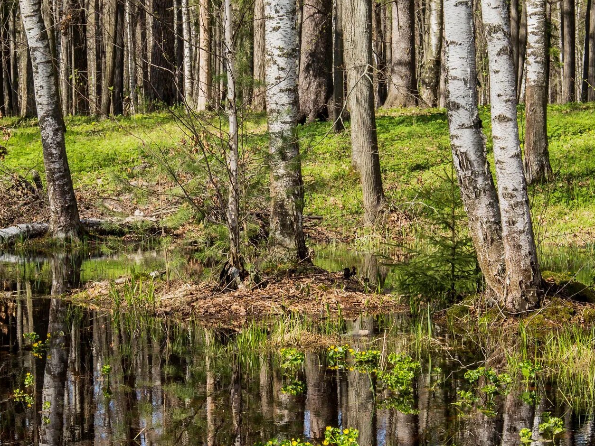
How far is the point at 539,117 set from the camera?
1781 centimetres

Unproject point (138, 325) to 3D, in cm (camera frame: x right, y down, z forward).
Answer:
(-156, 101, 1066)

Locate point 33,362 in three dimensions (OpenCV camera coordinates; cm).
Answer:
(-215, 113, 881)

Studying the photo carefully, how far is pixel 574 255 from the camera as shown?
15.4 meters

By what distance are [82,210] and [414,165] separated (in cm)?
588

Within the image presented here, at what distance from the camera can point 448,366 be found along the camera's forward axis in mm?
8738

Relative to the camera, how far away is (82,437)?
6.63m

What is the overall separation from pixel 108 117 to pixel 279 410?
2132 cm

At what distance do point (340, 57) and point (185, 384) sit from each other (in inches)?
1448

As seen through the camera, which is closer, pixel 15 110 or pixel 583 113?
pixel 583 113

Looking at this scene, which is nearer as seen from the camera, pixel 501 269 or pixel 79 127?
pixel 501 269

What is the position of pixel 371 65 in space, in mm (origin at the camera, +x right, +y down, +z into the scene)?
(928, -1972, 13929)

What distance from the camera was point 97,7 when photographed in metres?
35.7

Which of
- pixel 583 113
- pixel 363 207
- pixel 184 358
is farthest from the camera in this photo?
pixel 583 113

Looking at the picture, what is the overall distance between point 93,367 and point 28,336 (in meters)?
1.54

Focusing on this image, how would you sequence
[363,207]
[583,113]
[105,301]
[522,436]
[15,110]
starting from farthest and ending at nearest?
[15,110], [583,113], [363,207], [105,301], [522,436]

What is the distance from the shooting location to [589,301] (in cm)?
994

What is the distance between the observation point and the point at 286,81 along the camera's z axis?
11.7 meters

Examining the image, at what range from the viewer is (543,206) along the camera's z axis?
1274 centimetres

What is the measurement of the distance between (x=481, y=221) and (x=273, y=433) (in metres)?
3.88

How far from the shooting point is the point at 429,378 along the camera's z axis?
832 centimetres

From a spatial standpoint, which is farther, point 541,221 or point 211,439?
point 541,221

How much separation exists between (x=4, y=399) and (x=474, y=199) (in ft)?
15.0
